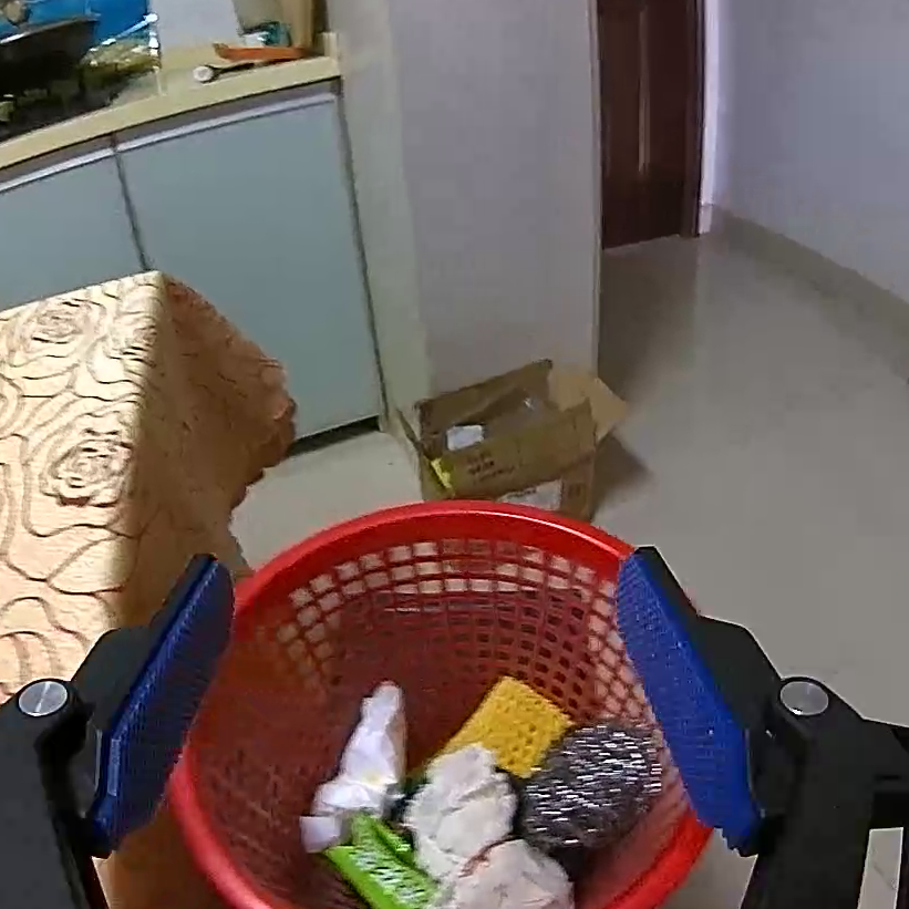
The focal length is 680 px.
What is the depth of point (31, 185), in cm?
93.0
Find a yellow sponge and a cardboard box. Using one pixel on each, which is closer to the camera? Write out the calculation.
Yellow sponge: pixel (519, 723), depth ≈ 31.9 cm
Cardboard box: pixel (526, 429), depth ≈ 103.2 cm
Depths: 31.9 < 103.2
Closer: yellow sponge
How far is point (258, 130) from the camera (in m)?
1.04
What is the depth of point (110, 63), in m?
1.30
